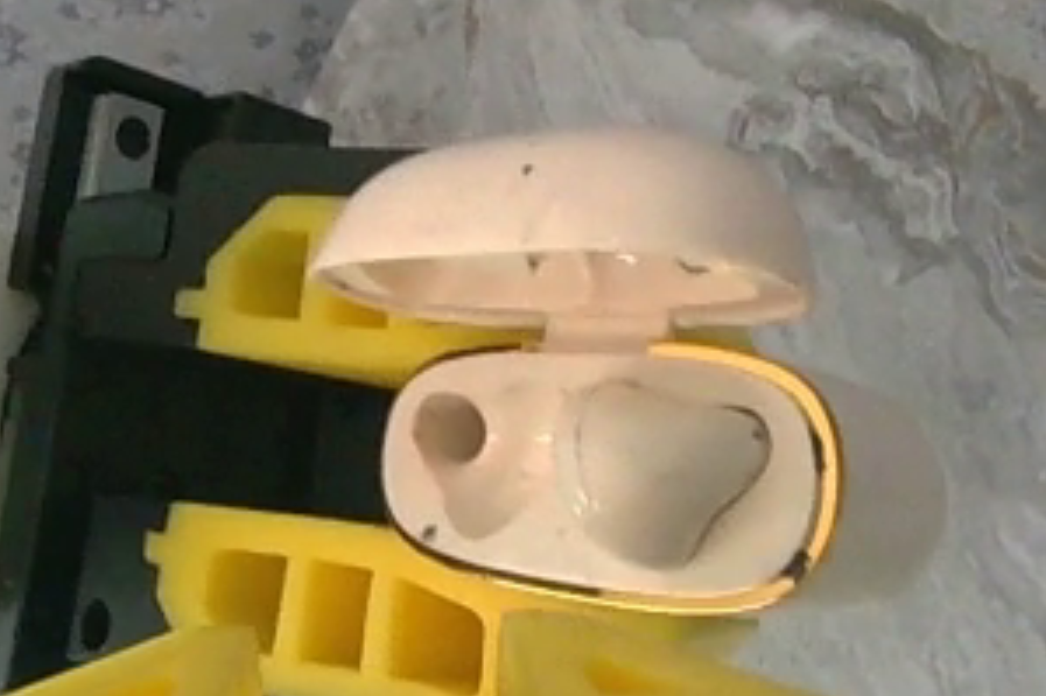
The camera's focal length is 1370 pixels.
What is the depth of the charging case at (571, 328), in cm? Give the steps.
Physical size ≈ 4.0 cm
Endpoints: (538, 137), (619, 595)
Size in pixels = √((619 − 538)² + (595 − 137)²) = 465 px
Depth = focal length × physical size / size in pixels = 1370 × 4.0 / 465 = 11.8 cm
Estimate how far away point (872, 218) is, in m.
0.428
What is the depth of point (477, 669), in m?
0.144
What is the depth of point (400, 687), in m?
0.141
